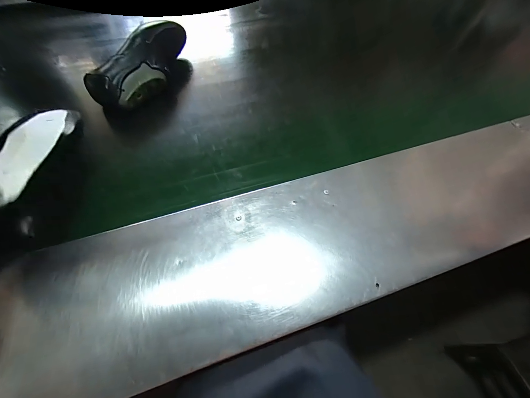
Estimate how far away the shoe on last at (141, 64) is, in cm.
58.9
